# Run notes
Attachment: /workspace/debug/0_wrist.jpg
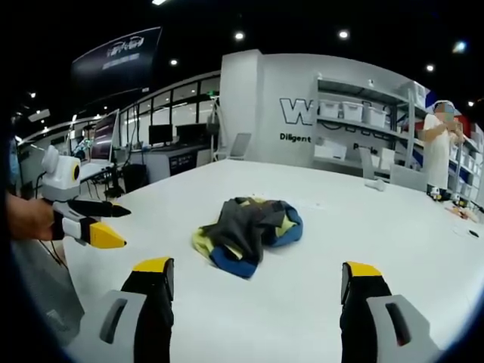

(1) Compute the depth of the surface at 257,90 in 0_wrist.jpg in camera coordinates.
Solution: 2.30 m from the camera.
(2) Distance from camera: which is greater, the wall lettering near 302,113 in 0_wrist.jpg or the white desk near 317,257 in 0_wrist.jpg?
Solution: The wall lettering.
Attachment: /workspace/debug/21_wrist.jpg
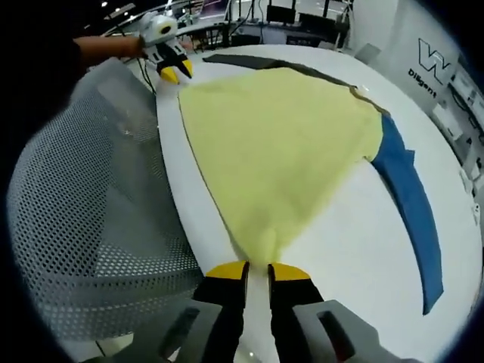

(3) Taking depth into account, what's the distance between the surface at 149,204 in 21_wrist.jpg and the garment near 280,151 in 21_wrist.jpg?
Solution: Just about 0.17 m.
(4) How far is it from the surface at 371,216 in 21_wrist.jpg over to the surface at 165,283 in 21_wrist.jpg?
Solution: Around 0.23 m.
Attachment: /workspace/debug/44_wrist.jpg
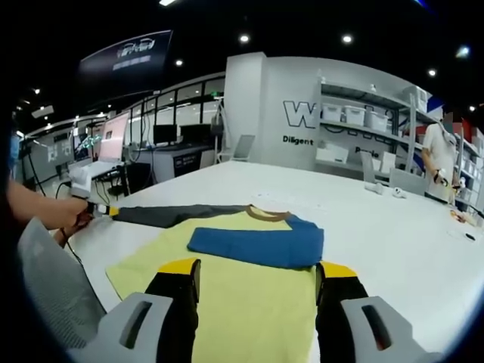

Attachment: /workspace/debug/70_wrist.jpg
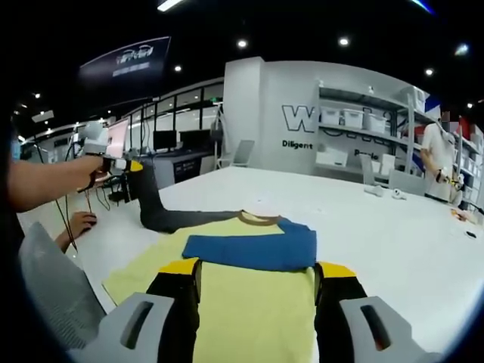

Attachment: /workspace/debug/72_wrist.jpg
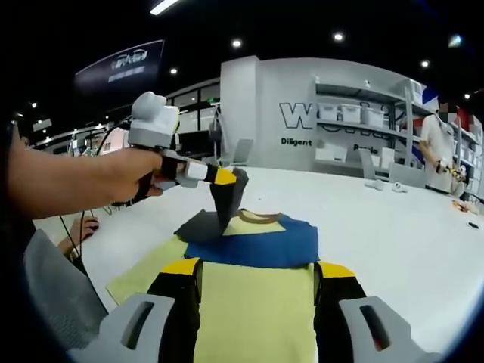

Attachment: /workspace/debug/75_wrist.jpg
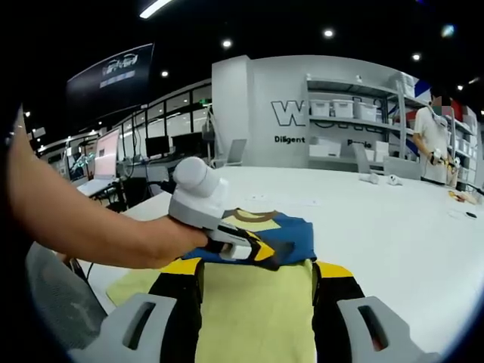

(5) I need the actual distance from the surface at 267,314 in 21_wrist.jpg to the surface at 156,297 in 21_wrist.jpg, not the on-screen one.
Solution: About 0.09 m, straight-line.
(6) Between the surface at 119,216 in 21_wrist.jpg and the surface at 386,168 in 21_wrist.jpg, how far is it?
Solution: My estimate is 0.34 m.
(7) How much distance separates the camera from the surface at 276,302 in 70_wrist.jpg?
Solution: 0.21 m.
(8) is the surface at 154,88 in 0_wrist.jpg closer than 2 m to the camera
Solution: No.
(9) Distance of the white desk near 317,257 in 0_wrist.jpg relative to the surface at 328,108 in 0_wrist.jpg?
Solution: Roughly 2.07 m.
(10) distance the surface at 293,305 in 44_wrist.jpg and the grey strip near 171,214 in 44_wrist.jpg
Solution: My estimate is 0.40 m.
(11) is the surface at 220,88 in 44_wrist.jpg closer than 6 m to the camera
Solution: Yes.
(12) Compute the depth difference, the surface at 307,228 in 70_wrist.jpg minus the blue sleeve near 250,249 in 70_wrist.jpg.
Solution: Approximately 0.08 m.
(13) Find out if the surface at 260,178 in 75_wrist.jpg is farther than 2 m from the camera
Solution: No.
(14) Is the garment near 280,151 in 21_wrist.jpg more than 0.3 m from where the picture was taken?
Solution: No.
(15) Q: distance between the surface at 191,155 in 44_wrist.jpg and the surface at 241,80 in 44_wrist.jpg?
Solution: Looks like 1.57 m.
